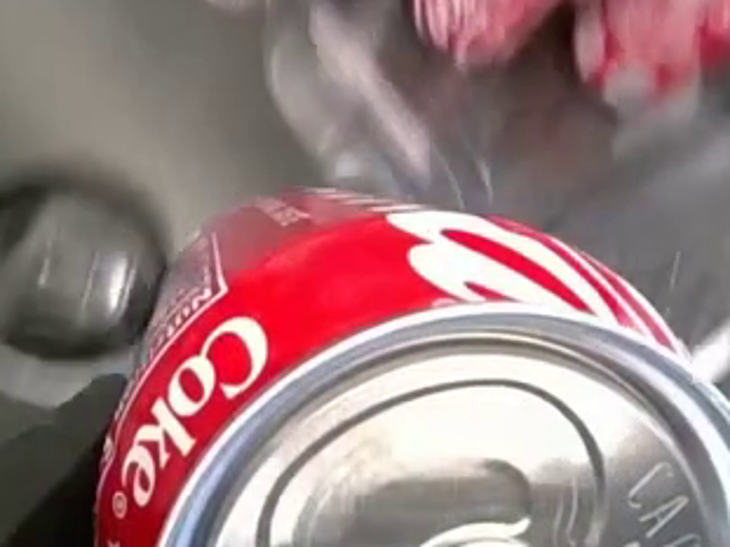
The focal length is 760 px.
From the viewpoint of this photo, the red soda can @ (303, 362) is 6 cm away.
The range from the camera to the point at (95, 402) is 9 cm.
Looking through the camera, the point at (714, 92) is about 46 cm away.
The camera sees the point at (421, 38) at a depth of 42 cm.
